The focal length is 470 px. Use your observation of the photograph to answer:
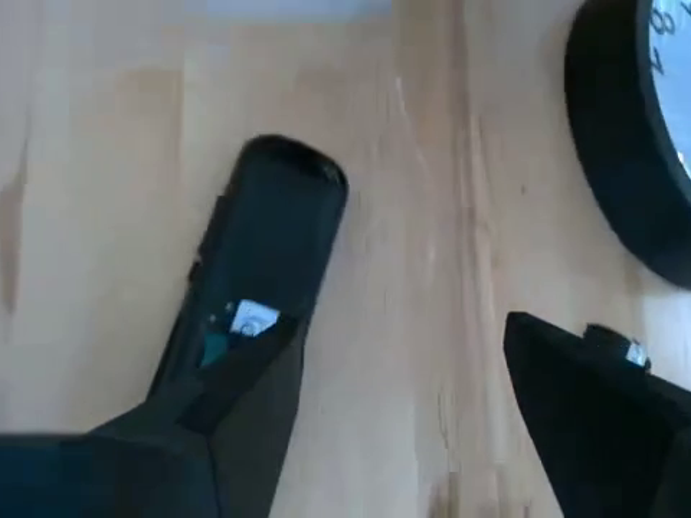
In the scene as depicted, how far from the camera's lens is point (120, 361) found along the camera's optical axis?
0.475 feet

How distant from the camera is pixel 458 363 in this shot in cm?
19.1

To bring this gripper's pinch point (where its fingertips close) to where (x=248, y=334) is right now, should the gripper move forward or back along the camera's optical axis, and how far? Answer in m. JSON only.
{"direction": "forward", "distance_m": 0.041}

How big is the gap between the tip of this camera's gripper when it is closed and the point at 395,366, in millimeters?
75

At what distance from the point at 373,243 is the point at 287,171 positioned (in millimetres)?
44

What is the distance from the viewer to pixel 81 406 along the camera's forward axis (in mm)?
139

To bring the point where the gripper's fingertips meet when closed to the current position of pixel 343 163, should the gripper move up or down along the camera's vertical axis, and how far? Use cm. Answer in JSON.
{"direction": "up", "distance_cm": 5.7}

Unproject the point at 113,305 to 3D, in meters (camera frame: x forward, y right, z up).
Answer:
(0.147, -0.071, -0.014)

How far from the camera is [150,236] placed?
15.4cm

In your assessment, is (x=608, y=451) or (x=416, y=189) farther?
(x=416, y=189)

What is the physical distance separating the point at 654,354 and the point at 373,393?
16.7 centimetres

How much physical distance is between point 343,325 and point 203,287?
0.175ft

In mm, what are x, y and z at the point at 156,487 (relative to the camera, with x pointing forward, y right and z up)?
(45, -18, -22)

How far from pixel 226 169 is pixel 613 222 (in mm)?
197

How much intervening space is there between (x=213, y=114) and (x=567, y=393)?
146 mm

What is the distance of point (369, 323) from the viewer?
17.9 centimetres

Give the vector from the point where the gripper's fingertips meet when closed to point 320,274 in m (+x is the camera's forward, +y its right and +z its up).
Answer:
(0.058, -0.024, 0.014)

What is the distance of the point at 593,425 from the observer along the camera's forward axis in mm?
72

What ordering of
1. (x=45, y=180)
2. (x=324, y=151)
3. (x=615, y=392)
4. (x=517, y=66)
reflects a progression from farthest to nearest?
1. (x=517, y=66)
2. (x=324, y=151)
3. (x=45, y=180)
4. (x=615, y=392)

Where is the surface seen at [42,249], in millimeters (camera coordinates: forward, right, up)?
(142, -90, 3)

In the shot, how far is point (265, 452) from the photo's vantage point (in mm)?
77

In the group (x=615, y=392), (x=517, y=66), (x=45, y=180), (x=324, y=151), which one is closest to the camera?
(x=615, y=392)

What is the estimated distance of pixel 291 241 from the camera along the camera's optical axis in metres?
0.164

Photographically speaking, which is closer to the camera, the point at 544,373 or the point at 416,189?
the point at 544,373

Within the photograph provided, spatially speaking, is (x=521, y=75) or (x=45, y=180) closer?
(x=45, y=180)

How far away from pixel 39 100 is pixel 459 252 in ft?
0.528

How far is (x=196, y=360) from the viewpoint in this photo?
14.5 centimetres
